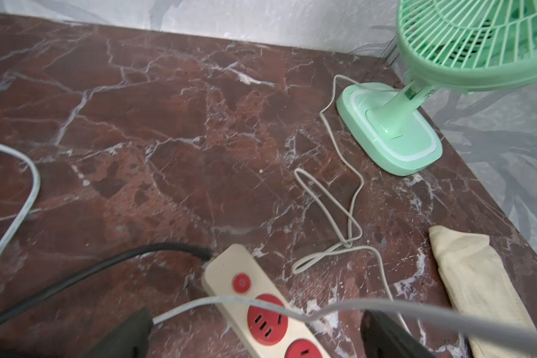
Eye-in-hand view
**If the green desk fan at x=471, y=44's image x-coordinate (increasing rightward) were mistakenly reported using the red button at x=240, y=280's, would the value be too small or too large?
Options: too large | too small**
too small

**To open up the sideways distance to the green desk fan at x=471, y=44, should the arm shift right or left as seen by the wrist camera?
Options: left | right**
left

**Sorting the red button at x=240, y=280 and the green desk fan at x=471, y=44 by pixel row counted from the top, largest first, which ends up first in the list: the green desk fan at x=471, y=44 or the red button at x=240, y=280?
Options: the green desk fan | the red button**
the red button

